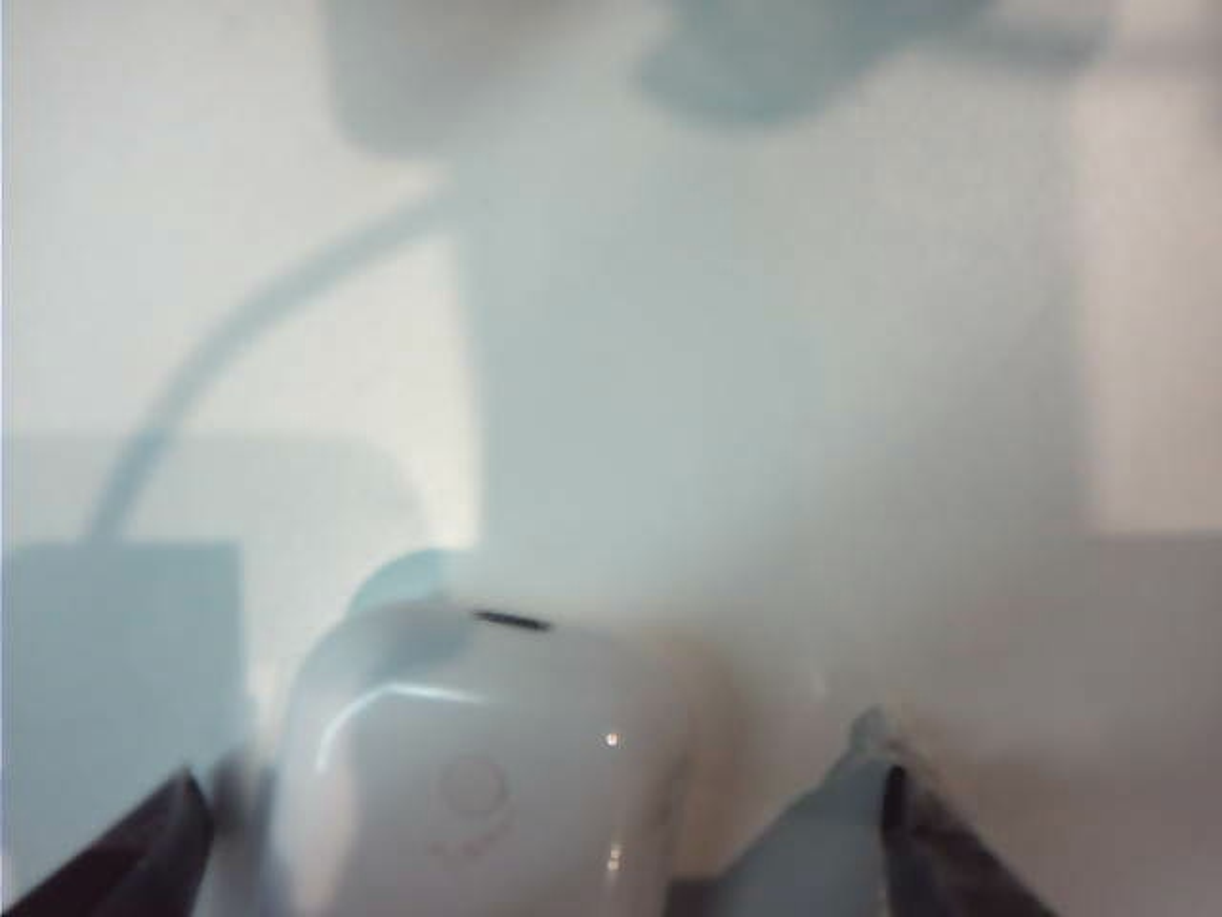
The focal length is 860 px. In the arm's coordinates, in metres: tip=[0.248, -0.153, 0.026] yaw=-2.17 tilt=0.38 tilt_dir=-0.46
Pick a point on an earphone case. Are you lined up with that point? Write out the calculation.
Earphone case: at (480, 767)
Where the gripper would land: (542, 808)
Offset right in the image ≈ -0.005 m
Offset up in the image ≈ 0.010 m
Image right, in the arm's axes = (cos(yaw), sin(yaw)) = (cos(-2.17), sin(-2.17)) = (-0.564, -0.826)
Image up, in the arm's axes = (-sin(yaw), cos(yaw)) = (0.826, -0.564)
Move = offset right * image right + offset up * image up = -0.005 * (-0.564, -0.826) + 0.010 * (0.826, -0.564) = (0.011, -0.002) m
Target = tip + move = (0.248, -0.153) + (0.011, -0.002) = (0.259, -0.155) m
Distance to move = sqrt(0.011^2 + (-0.002)^2) = 0.011 m
Lined up (within 0.02 m)? 0.011 < 0.02, so yes
